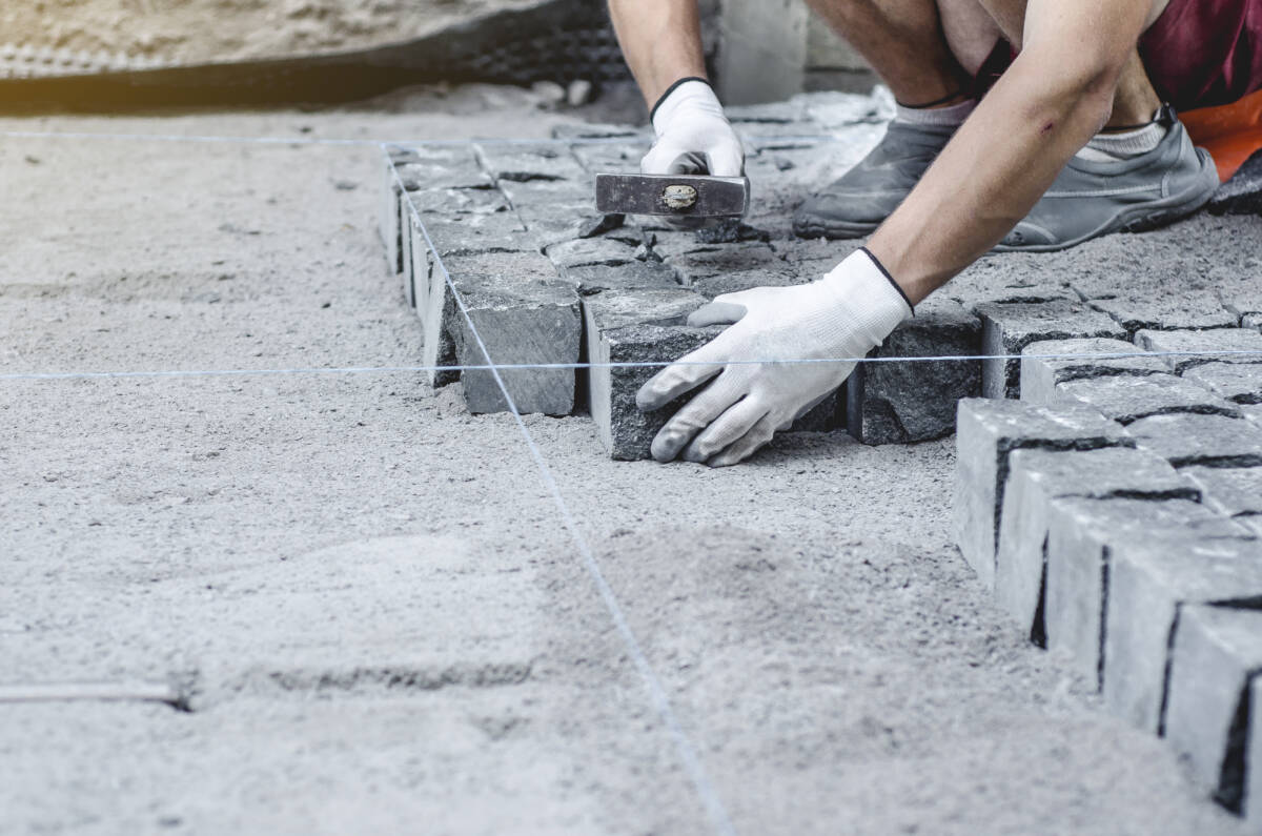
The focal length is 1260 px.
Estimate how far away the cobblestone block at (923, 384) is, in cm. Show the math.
Opposite edges: (857, 439), (980, 321)
True size ~ 32.7 cm
Size in the image = sqrt((980 - 857)**2 + (439 - 321)**2) = 170 px
Distance from the camera = focal length * true size / size in the image = 1260 * 32.7 / 170 = 242.4 cm
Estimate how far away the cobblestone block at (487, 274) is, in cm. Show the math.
Opposite edges: (547, 259), (428, 378)
True size ~ 36.2 cm
Size in the image = sqrt((547 - 428)**2 + (378 - 259)**2) = 168 px
Distance from the camera = focal length * true size / size in the image = 1260 * 36.2 / 168 = 271.5 cm
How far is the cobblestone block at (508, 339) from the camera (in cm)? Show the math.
Opposite edges: (523, 281), (523, 414)
True size ~ 26.5 cm
Size in the image = 414 - 281 = 133 px
Distance from the camera = focal length * true size / size in the image = 1260 * 26.5 / 133 = 251.1 cm
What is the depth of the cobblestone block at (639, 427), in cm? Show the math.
Opposite edges: (646, 323), (646, 459)
True size ~ 24.8 cm
Size in the image = 459 - 323 = 136 px
Distance from the camera = focal length * true size / size in the image = 1260 * 24.8 / 136 = 229.8 cm
